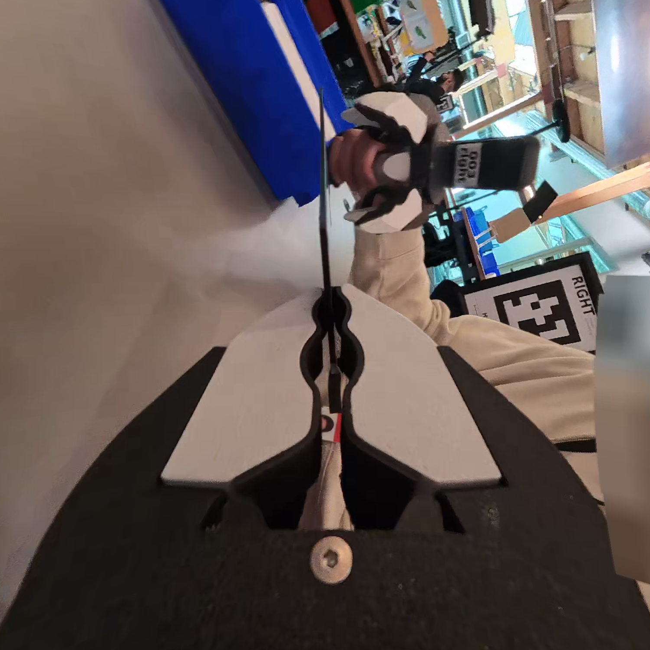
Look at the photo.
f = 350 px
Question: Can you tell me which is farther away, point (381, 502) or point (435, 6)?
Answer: point (435, 6)

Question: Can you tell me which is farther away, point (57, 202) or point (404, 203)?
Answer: point (404, 203)

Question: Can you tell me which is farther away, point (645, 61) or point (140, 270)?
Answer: point (645, 61)

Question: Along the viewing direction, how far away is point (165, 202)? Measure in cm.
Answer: 31 cm

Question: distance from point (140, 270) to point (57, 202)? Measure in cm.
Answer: 6 cm

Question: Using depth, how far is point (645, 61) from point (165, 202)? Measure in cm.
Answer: 489 cm

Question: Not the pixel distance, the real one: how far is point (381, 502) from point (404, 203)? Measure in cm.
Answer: 28 cm

